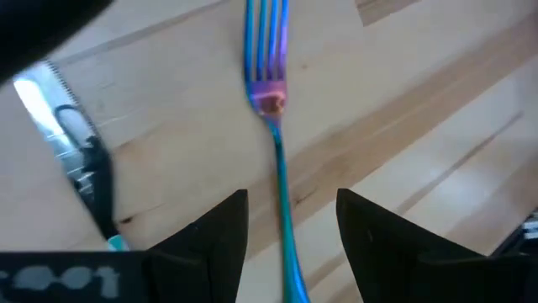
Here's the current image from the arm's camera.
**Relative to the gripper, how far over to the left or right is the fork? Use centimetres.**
left: 1.0

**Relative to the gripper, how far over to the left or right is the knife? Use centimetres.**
left: 10.1

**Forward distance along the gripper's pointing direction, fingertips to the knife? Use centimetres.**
2.1

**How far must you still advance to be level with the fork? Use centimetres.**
6.1

